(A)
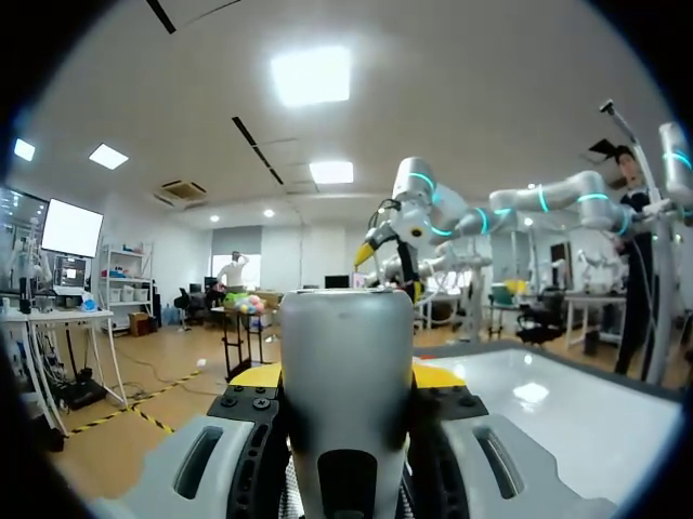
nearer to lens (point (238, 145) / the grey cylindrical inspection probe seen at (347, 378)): the grey cylindrical inspection probe seen at (347, 378)
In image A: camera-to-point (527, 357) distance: 46 cm
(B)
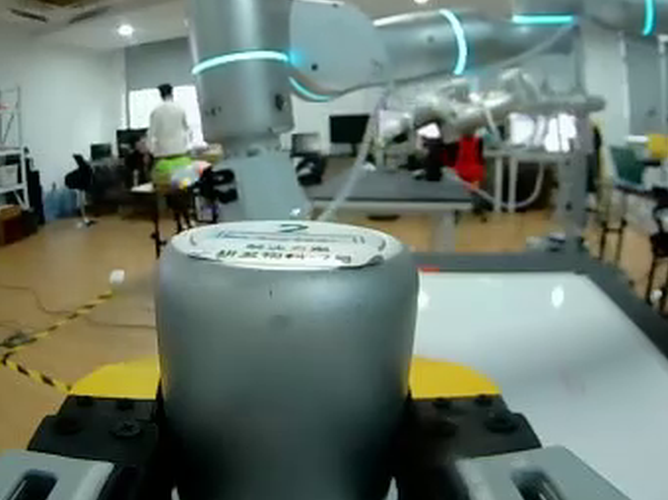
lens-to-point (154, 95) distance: 490 cm
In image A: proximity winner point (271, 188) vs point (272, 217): point (271, 188)
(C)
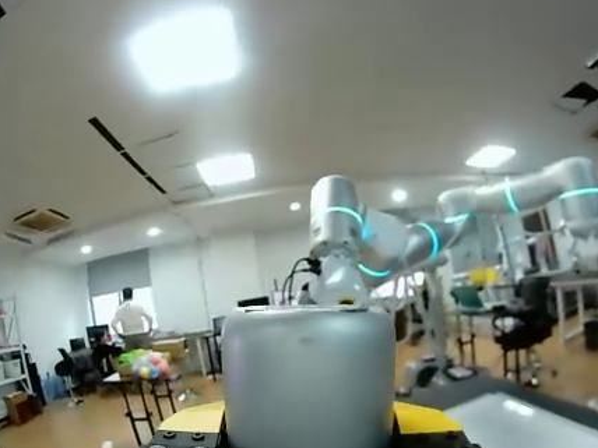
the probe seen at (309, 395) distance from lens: 6 cm
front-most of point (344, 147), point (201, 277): point (344, 147)
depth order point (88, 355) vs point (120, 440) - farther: point (88, 355)
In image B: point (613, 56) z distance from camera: 399 cm
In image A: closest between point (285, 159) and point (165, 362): point (165, 362)
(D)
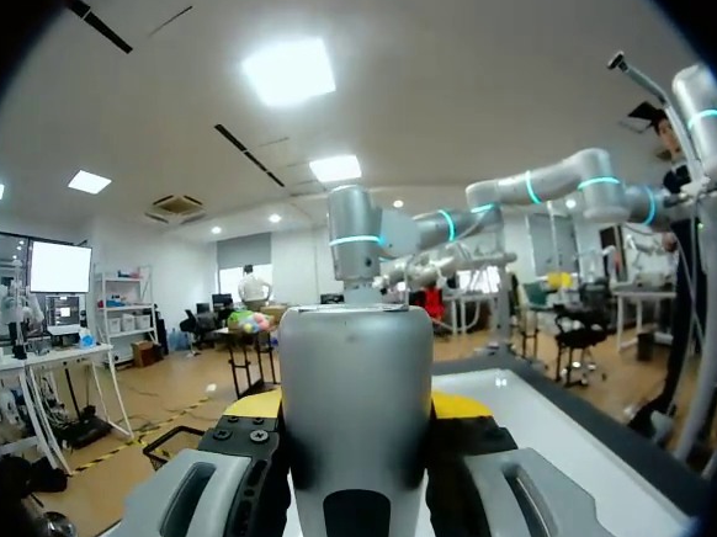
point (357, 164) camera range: 320 cm
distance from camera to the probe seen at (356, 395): 7 cm
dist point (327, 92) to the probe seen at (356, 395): 234 cm
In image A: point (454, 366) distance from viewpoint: 51 cm
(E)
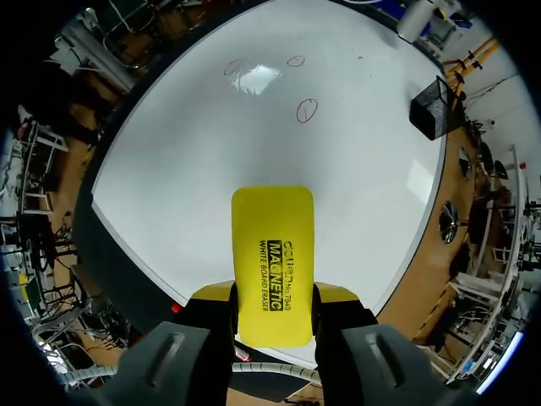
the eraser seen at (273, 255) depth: 9 cm
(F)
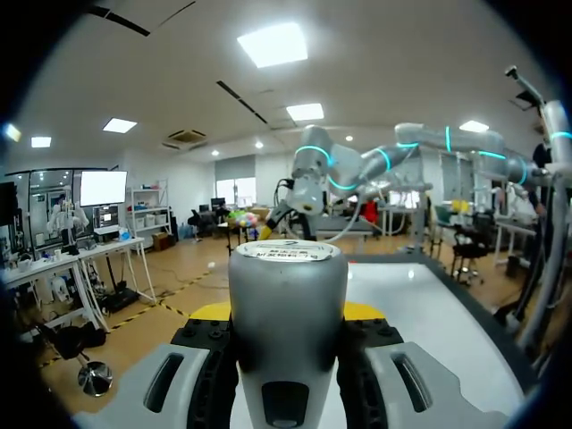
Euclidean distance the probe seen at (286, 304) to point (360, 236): 169 cm
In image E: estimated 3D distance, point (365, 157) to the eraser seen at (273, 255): 22 cm
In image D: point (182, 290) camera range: 453 cm
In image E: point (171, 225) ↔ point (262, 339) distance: 21 cm
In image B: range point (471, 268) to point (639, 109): 522 cm
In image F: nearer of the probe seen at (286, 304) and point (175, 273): the probe seen at (286, 304)
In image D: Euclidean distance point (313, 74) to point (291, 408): 207 cm
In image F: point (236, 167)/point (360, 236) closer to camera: point (360, 236)
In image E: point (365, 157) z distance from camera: 23 cm
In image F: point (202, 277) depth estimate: 238 cm
